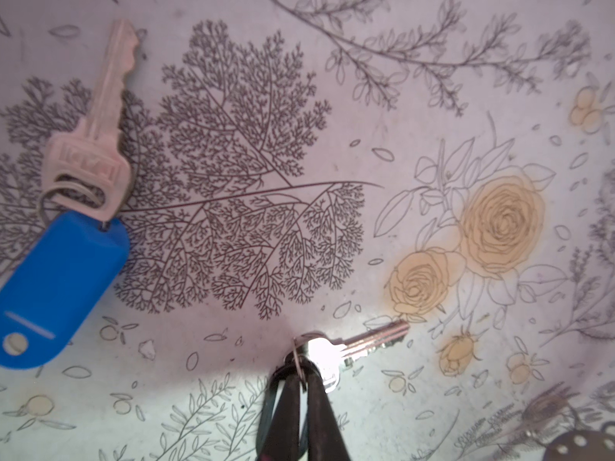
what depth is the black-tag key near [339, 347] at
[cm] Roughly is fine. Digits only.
10
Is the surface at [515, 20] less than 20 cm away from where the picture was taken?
yes
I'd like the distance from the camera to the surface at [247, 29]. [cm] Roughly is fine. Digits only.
8
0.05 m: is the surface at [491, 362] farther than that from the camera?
yes
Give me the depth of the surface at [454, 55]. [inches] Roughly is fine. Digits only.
4
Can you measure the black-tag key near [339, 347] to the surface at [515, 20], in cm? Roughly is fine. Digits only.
13
